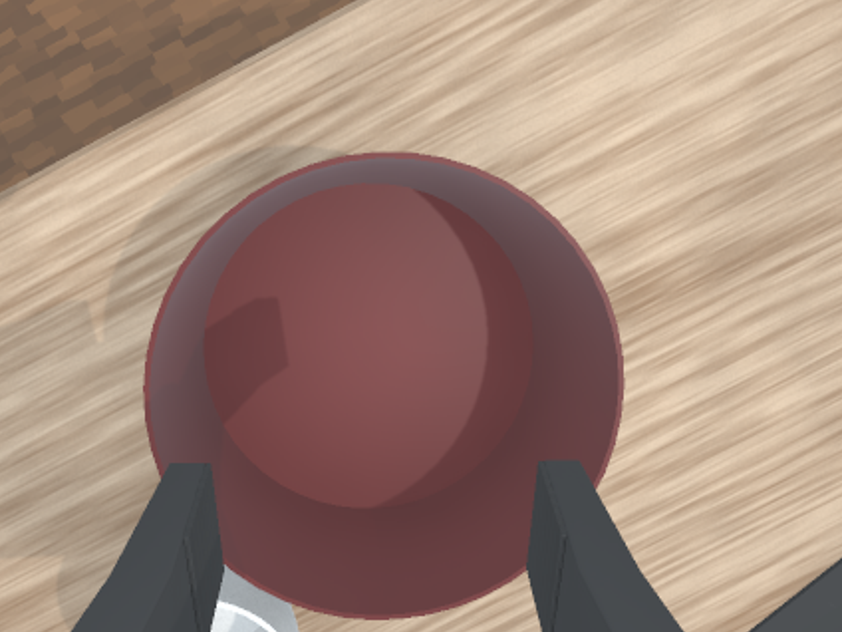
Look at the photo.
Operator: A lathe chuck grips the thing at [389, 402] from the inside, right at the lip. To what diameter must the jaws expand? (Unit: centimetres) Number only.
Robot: 10
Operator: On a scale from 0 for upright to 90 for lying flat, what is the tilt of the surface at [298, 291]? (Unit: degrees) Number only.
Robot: 90
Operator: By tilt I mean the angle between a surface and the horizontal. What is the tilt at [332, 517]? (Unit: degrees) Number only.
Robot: 83
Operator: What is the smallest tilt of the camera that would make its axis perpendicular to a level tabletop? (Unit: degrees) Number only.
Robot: 12
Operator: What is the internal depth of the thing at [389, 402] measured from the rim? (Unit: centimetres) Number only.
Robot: 5
